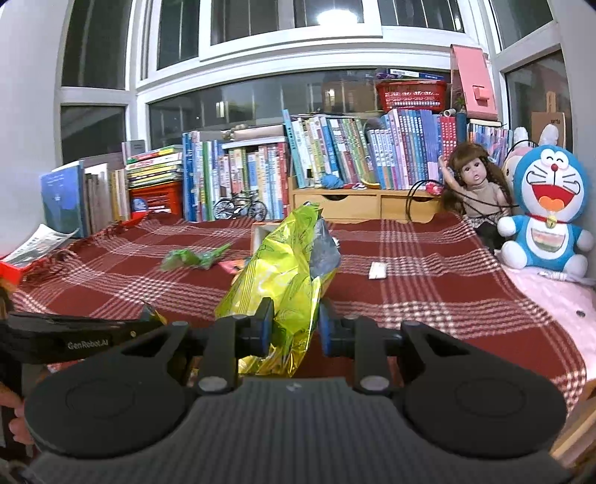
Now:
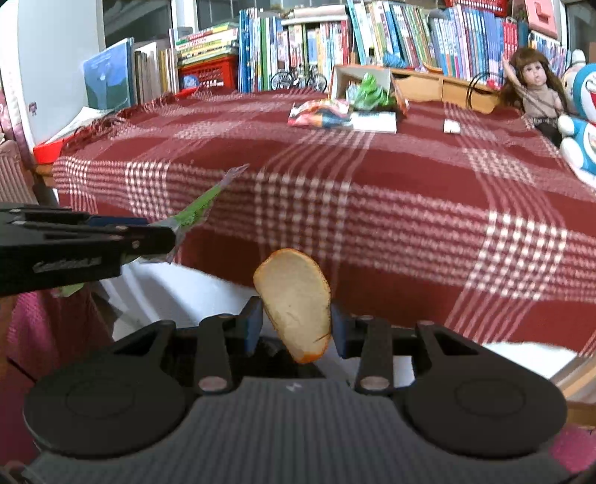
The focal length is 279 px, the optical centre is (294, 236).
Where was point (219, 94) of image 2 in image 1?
[165, 224]
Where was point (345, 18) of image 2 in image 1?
[282, 139]
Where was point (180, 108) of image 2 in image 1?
[128, 242]
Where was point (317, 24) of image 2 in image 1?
[256, 147]
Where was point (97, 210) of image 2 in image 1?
hidden
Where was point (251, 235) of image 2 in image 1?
hidden
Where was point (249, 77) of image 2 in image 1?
[194, 205]
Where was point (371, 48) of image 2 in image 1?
[309, 169]
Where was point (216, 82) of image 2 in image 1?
[163, 208]
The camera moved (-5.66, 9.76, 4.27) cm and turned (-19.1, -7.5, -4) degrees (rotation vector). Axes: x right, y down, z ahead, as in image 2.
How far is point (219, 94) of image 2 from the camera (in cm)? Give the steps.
In image 1: (165, 224)
Lens distortion: too large to triangulate
Depth ≈ 73.8 cm
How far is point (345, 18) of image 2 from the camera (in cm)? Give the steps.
In image 1: (282, 139)
Lens distortion: too large to triangulate
Depth ≈ 59.2 cm
